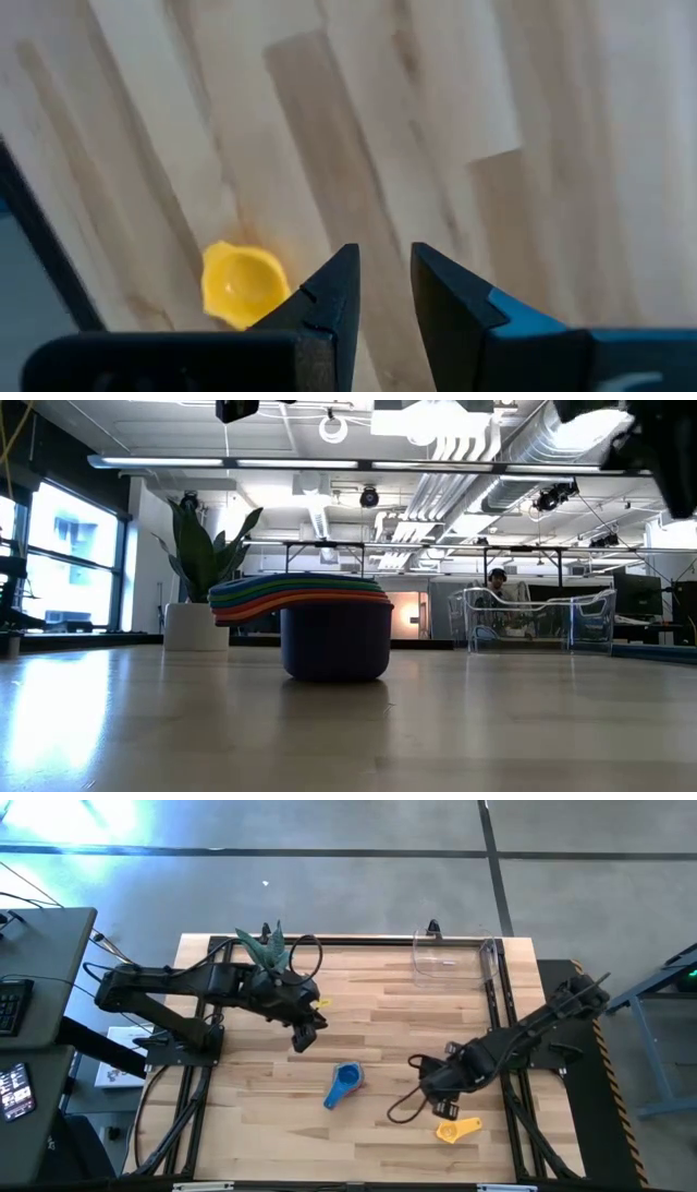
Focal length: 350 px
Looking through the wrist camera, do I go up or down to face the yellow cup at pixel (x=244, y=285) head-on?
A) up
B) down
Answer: B
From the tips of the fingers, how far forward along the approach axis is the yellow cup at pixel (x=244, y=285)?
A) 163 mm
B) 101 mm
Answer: B
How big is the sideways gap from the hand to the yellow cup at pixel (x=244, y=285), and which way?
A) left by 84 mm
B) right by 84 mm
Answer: A
